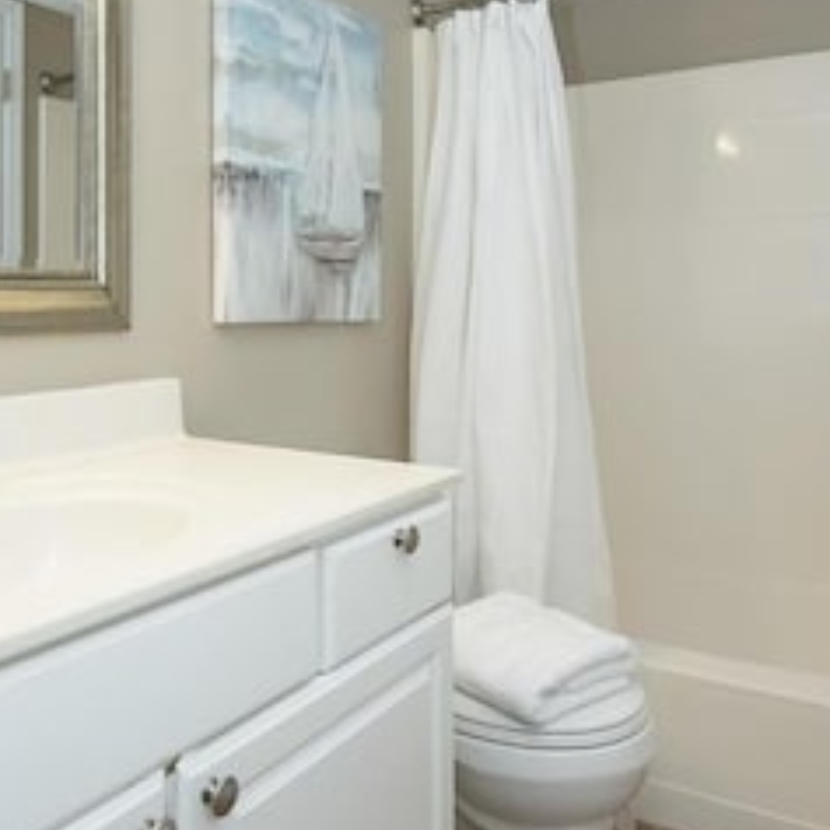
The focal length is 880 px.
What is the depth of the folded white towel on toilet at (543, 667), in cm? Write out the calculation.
Opposite edges: (457, 609), (631, 676)
True size ~ 31.7 cm
Size in pixels = sqrt((631 - 457)**2 + (676 - 609)**2) = 186 px
Depth = focal length * true size / size in pixels = 880 * 31.7 / 186 = 150.0 cm
